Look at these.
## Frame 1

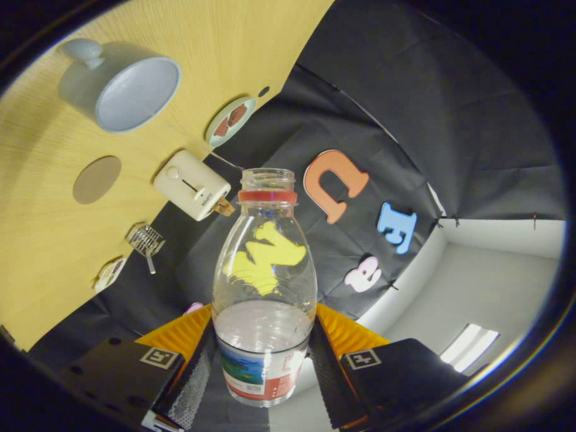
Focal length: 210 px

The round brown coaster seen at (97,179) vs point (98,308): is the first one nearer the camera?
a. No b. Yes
b. Yes
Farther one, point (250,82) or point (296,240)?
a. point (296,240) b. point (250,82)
b. point (250,82)
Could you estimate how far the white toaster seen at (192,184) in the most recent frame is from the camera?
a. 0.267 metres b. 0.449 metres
b. 0.449 metres
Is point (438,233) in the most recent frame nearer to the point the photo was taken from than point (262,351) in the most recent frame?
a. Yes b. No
b. No
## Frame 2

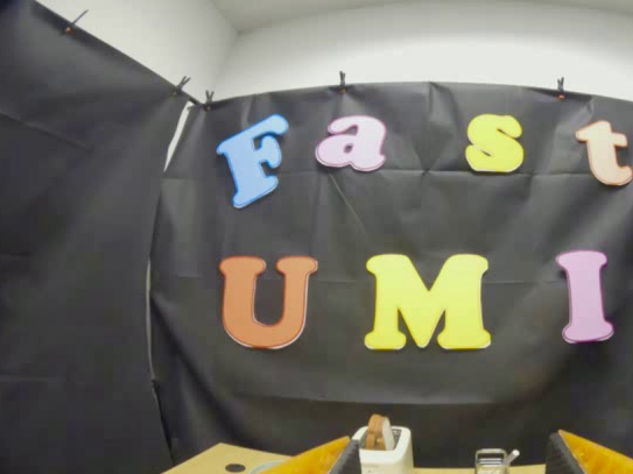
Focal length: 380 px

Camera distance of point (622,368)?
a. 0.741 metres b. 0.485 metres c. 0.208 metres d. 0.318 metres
a. 0.741 metres
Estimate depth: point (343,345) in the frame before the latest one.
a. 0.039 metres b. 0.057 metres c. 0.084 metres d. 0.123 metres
c. 0.084 metres
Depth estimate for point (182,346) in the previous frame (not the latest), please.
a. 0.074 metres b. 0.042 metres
a. 0.074 metres
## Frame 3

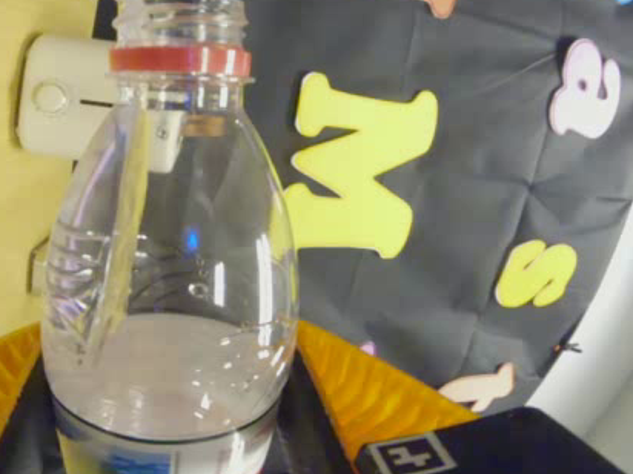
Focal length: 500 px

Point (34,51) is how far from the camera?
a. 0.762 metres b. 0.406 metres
b. 0.406 metres
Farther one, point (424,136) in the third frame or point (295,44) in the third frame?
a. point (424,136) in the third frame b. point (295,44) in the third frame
a. point (424,136) in the third frame
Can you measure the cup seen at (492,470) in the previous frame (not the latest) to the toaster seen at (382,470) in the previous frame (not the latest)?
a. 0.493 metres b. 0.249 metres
b. 0.249 metres
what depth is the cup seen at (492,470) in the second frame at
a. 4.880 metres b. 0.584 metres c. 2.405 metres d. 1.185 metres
b. 0.584 metres
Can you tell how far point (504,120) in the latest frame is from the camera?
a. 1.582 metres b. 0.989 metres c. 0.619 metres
b. 0.989 metres
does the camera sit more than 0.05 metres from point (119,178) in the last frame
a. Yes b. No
a. Yes
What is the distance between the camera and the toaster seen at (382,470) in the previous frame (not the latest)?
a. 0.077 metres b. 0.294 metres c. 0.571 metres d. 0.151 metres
c. 0.571 metres
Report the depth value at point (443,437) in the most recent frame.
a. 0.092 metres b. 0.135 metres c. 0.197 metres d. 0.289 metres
a. 0.092 metres
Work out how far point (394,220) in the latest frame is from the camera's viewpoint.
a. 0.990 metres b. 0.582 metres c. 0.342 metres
a. 0.990 metres
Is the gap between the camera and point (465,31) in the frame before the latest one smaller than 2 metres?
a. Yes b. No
a. Yes
